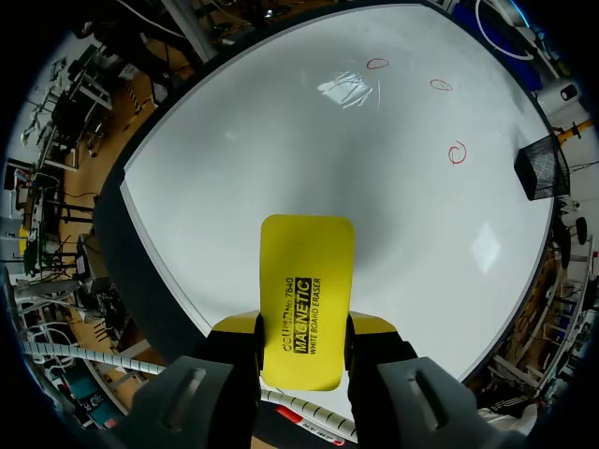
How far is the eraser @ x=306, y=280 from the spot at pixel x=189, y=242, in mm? about 158mm
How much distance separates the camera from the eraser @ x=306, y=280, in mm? about 90mm
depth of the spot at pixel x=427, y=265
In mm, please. about 169mm
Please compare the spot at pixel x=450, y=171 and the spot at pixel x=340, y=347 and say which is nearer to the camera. the spot at pixel x=340, y=347
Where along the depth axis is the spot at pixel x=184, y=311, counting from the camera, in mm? about 185mm
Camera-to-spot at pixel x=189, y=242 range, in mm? about 187mm
